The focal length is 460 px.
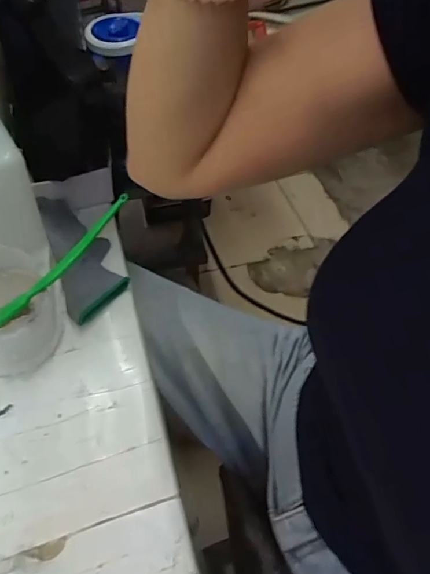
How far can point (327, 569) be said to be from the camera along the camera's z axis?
37.5 centimetres

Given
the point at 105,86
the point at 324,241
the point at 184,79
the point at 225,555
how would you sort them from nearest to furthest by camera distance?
the point at 184,79
the point at 105,86
the point at 225,555
the point at 324,241

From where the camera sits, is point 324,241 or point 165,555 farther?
point 324,241

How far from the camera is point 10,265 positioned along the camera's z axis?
1.463ft

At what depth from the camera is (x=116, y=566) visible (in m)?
0.36

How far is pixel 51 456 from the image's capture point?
396mm

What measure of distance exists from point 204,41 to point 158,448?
321 millimetres

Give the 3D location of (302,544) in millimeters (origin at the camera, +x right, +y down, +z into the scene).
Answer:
(68, 199, 388)

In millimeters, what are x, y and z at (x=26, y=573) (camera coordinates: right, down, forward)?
(-136, 205, 348)

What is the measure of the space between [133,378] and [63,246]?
0.17 metres

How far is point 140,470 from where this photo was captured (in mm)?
397

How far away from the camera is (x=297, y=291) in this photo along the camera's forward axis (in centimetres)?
153.3

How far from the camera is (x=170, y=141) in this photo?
28.4cm

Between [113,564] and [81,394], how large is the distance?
13.6 cm

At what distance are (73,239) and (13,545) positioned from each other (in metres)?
0.29

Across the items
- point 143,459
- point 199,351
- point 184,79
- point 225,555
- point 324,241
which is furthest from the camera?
point 324,241

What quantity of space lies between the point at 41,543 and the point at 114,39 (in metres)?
0.81

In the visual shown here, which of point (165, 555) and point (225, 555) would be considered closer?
point (165, 555)

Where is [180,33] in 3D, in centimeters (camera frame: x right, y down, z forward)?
(-1.8, -13.1, 22.7)

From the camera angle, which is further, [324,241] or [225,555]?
[324,241]

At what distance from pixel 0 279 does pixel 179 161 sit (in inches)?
9.99

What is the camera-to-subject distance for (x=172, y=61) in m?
0.24

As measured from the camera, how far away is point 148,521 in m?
0.38
